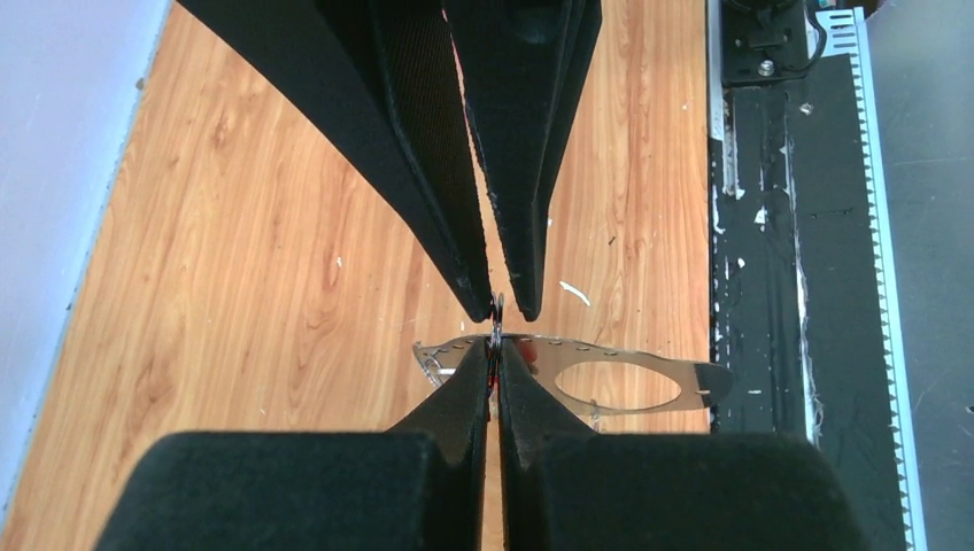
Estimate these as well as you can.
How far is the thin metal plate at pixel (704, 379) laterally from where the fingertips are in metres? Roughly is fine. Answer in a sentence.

In the left-right direction, the thin metal plate at pixel (704, 379) is displaced from the claw by 0.16 m to the right.

